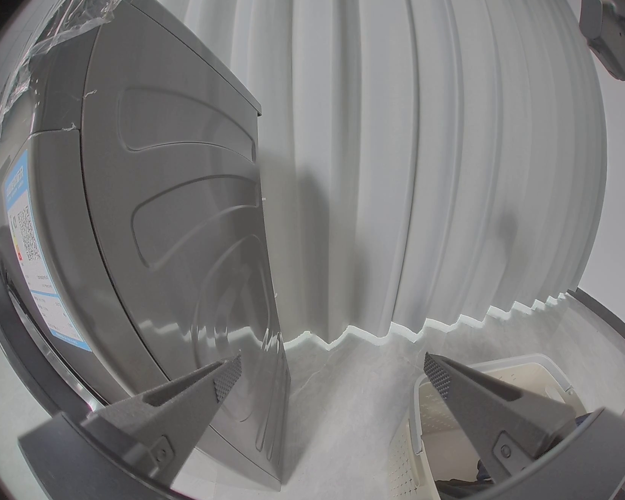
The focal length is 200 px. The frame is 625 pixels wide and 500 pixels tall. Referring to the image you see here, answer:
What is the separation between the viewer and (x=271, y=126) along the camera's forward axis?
0.521m

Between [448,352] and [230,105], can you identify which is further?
[448,352]

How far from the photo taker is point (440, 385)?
7.1 cm

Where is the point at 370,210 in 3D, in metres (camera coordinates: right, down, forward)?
(0.199, -0.138, 0.653)

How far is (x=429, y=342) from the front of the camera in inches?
29.35

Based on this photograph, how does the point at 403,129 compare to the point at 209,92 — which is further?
the point at 403,129

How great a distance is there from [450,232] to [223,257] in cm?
79.9

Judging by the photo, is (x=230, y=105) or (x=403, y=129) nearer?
(x=230, y=105)

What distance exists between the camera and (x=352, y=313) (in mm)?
824

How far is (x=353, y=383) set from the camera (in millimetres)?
614

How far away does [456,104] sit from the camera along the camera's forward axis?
44.6 centimetres

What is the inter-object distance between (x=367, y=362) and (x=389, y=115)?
2.922 ft

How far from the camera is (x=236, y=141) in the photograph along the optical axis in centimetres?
27.1

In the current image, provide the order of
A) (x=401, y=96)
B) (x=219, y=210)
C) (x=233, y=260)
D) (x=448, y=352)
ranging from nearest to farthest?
(x=219, y=210) < (x=233, y=260) < (x=401, y=96) < (x=448, y=352)

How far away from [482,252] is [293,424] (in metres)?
1.026

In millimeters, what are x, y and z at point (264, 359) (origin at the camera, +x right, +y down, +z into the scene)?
(-101, 222, 366)

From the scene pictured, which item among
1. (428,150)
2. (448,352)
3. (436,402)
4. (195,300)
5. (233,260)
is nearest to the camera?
(195,300)

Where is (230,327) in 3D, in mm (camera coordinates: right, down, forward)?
(-109, 100, 238)

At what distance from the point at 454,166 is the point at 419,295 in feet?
1.690

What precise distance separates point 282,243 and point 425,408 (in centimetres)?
60.8

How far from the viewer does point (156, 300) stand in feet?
0.398

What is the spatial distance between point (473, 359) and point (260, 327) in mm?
879

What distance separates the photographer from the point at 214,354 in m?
0.191
